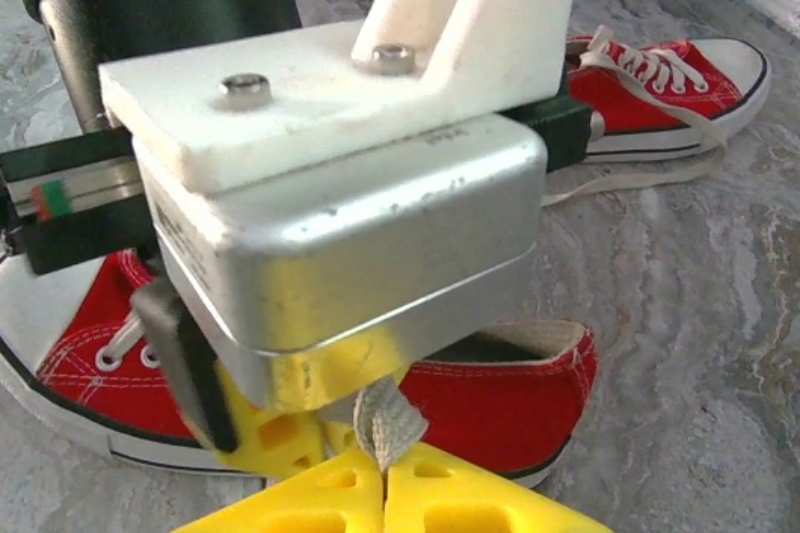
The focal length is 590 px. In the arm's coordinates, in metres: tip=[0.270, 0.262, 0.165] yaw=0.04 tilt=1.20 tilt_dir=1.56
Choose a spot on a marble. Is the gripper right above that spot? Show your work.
Marble: pixel (711, 452)
Spot straight below the gripper: (383, 476)
Error right in the picture ≈ 0.164 m
Error up in the picture ≈ 0.073 m
Picture right, in the arm's axes = (cos(yaw), sin(yaw)) = (cos(0.04), sin(0.04)) = (0.999, 0.040)
Picture up, in the arm's axes = (-sin(yaw), cos(yaw)) = (-0.040, 0.999)
Move = error right × picture right + error up × picture up = 0.164 × (0.999, 0.040) + 0.073 × (-0.040, 0.999) = (0.161, 0.079) m
Goal = tip + move = (0.270, 0.262) + (0.161, 0.079) = (0.431, 0.341) m
Length of the move = √(0.161² + 0.079²) = 0.179 m
Lined up (within 0.02 m)? 0.179 ≥ 0.02, so no
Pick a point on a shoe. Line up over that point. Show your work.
Shoe: pixel (61, 341)
Spot straight below the gripper: (383, 476)
Error right in the picture ≈ -0.109 m
Error up in the picture ≈ 0.091 m
Picture right, in the arm's axes = (cos(yaw), sin(yaw)) = (cos(0.04), sin(0.04)) = (0.999, 0.040)
Picture up, in the arm's axes = (-sin(yaw), cos(yaw)) = (-0.040, 0.999)
Move = error right × picture right + error up × picture up = -0.109 × (0.999, 0.040) + 0.091 × (-0.040, 0.999) = (-0.113, 0.087) m
Goal = tip + move = (0.270, 0.262) + (-0.113, 0.087) = (0.157, 0.349) m
Length of the move = √((-0.113)² + 0.087²) = 0.143 m
Already lined up (within 0.02 m)? 0.143 ≥ 0.02, so no
